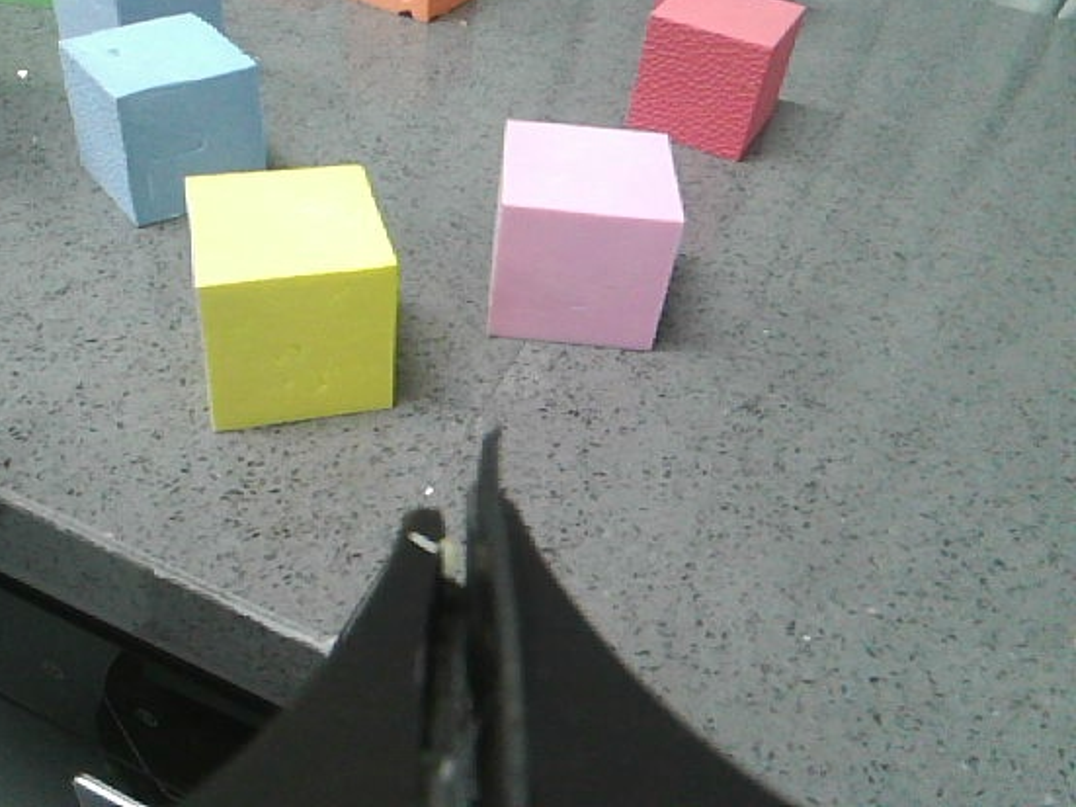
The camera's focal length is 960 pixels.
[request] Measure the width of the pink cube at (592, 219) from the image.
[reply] 6.2 cm.
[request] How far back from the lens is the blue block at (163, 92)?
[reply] 37.3 cm.
